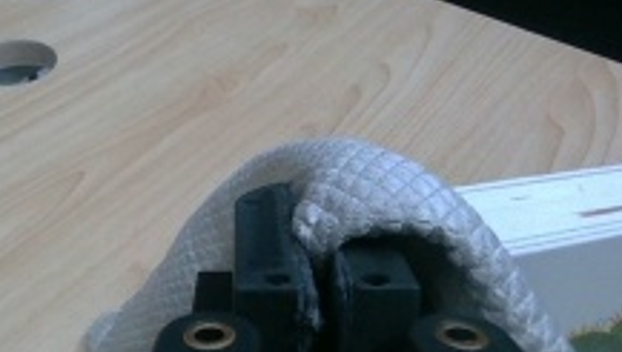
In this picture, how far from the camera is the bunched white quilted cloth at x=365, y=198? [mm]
90
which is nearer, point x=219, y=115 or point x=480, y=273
point x=480, y=273
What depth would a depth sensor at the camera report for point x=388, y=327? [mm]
78
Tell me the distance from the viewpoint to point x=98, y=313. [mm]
226
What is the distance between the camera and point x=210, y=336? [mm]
72
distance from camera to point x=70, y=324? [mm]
221
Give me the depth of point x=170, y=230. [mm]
263
